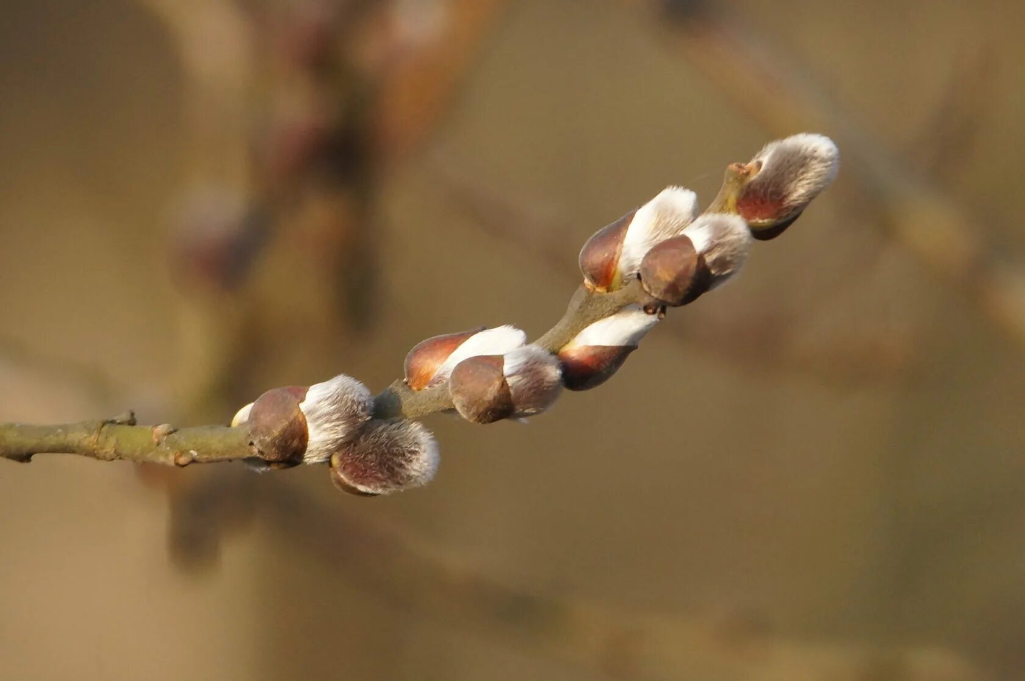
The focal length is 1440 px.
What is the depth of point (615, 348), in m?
0.12
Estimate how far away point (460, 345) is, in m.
0.13
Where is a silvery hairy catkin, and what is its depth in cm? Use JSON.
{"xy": [305, 420], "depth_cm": 12.4}
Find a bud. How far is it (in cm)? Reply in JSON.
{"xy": [456, 350], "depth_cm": 13.0}
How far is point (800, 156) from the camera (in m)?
0.12
